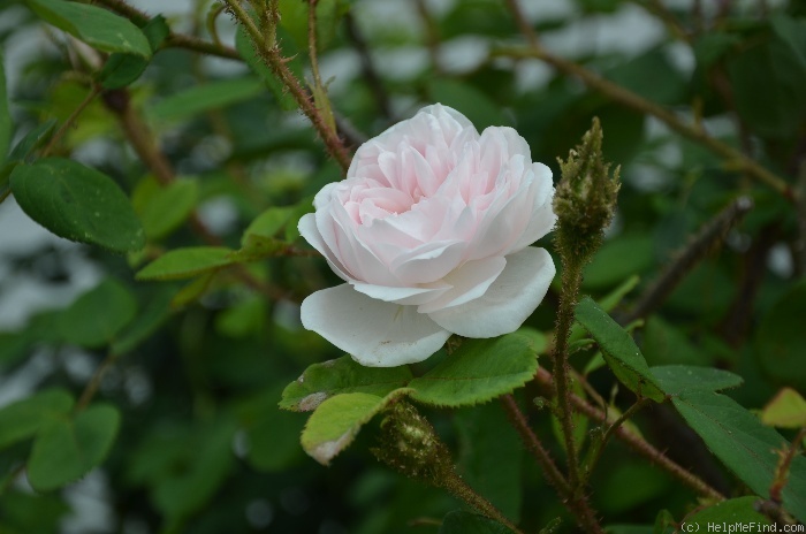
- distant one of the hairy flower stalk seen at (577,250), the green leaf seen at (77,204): The green leaf.
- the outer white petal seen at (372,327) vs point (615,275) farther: Point (615,275).
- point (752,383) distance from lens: 18.4 in.
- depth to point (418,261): 12.1 in.
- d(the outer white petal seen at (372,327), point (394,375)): 0.5 in.
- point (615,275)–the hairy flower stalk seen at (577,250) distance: 8.1 in.
